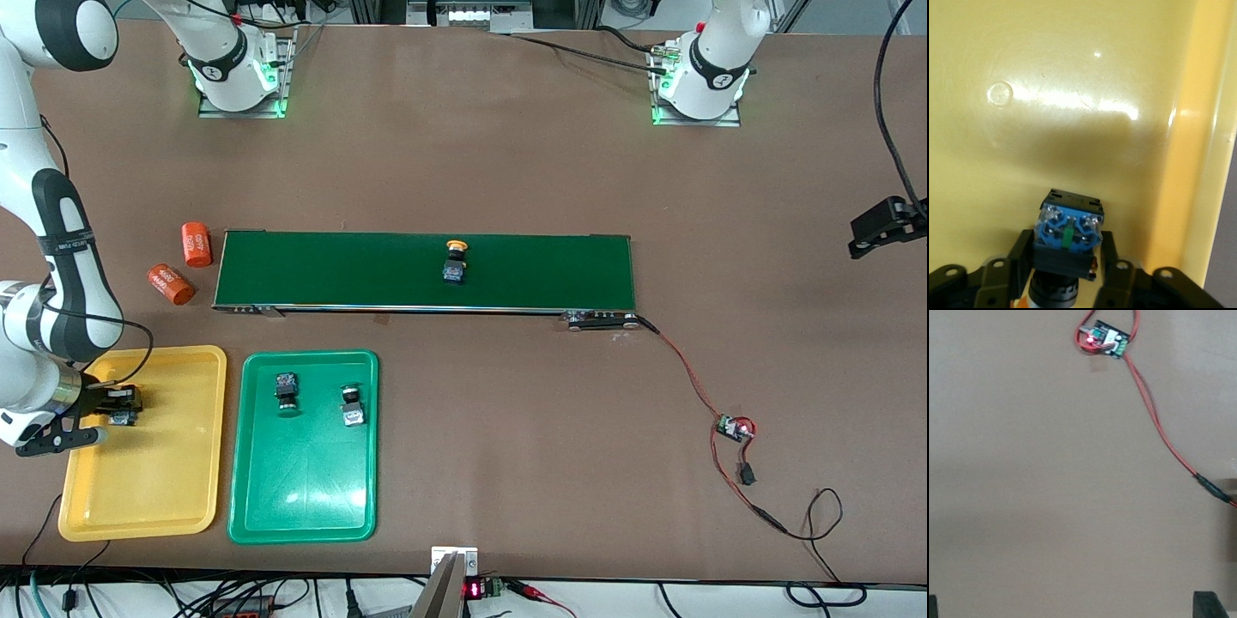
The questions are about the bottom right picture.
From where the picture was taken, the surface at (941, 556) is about 62.3 cm away.
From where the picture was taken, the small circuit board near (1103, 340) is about 55.7 cm away.
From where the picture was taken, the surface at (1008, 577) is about 62.4 cm away.
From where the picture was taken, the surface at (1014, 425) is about 59.1 cm away.
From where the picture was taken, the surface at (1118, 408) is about 58.1 cm away.
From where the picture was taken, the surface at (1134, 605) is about 62.2 cm away.
